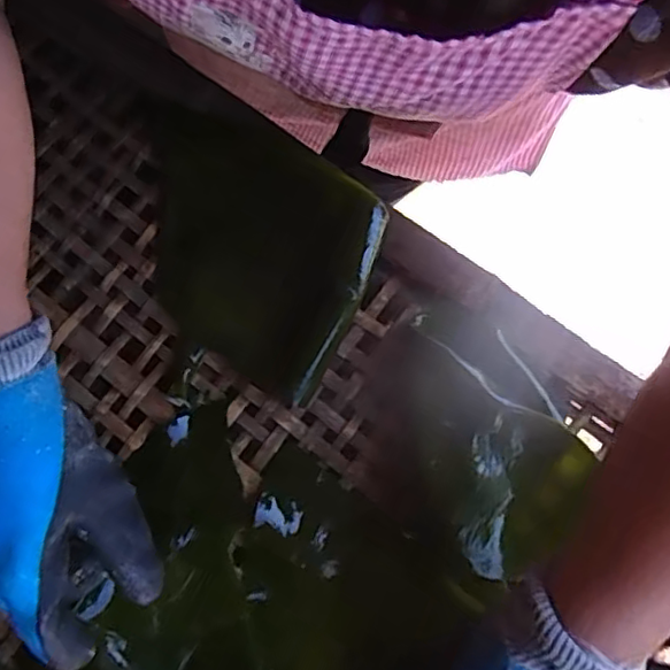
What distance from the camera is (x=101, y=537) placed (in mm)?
330

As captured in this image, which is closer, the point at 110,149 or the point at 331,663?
the point at 331,663

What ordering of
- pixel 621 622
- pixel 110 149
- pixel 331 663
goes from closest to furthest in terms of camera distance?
pixel 621 622 → pixel 331 663 → pixel 110 149

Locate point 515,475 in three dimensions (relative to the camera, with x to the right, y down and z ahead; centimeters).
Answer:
(11.2, 8.6, 46.1)

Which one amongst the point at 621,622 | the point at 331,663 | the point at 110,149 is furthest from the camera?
the point at 110,149

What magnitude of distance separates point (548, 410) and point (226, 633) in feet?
0.810

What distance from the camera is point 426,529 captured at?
0.451 m

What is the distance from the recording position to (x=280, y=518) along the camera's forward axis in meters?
0.430

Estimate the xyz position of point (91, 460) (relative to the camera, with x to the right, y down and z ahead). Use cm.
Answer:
(-11.9, 6.0, 32.2)

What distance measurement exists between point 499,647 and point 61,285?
1.113 feet

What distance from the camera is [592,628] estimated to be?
1.081 feet

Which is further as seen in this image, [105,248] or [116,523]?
[105,248]

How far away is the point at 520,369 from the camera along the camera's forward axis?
1.546 ft

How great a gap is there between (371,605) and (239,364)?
0.546 ft

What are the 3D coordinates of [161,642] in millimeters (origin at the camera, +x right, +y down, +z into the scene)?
(-108, 184, 424)

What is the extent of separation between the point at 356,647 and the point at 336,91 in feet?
1.064

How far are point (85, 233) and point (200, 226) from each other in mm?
87

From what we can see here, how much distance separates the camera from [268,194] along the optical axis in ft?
1.505

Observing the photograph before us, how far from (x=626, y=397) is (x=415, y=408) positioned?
0.442 feet

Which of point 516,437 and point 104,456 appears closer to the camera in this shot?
point 104,456

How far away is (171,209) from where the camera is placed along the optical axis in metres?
0.456

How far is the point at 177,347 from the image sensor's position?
1.476 ft

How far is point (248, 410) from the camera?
45.0 cm
